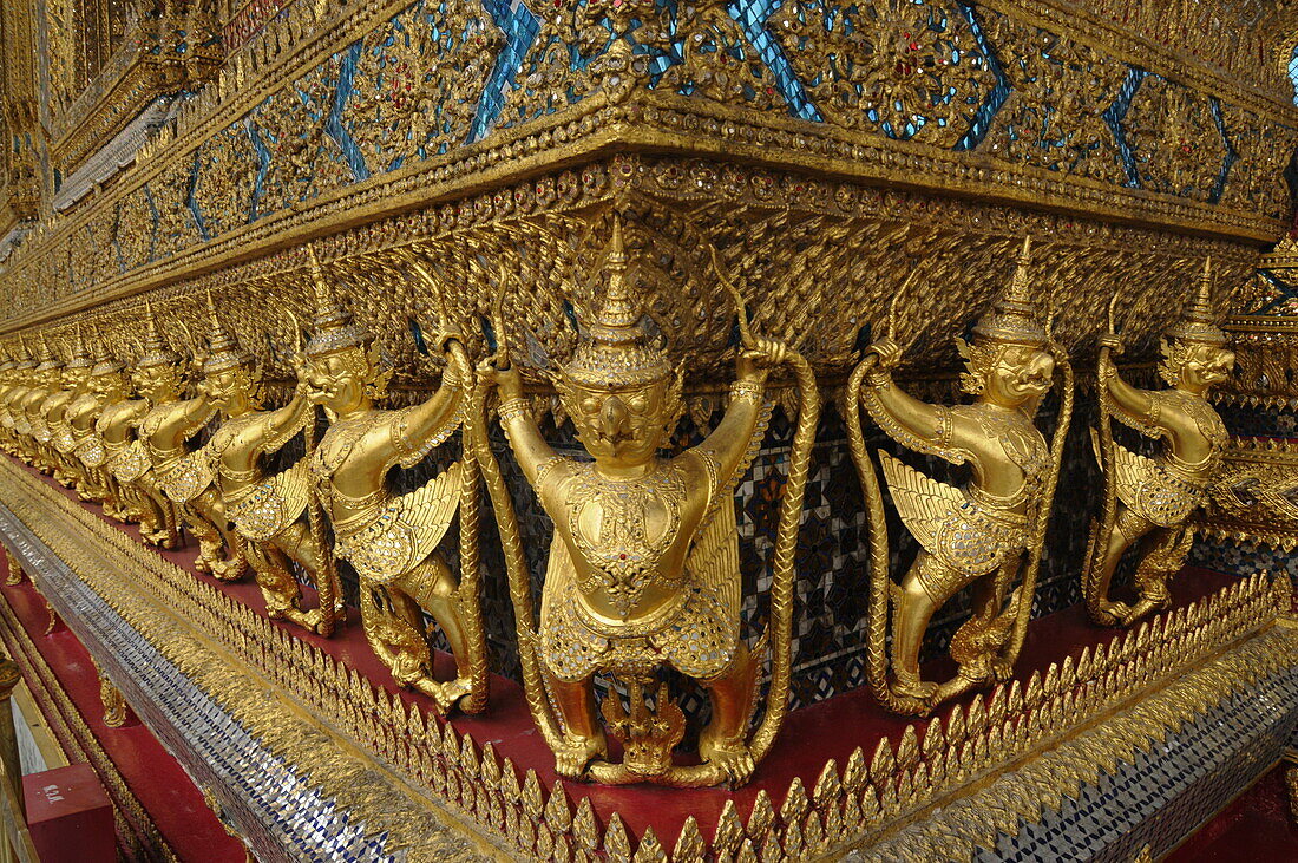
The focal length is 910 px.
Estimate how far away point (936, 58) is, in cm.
181.7
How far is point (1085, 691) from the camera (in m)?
2.04
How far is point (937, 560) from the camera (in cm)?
192.3
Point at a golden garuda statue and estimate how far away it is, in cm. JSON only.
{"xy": [648, 549], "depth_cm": 145.9}
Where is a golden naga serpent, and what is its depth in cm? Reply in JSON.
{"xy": [778, 570], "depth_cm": 174.6}
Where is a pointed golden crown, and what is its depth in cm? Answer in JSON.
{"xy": [617, 334], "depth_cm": 144.4}
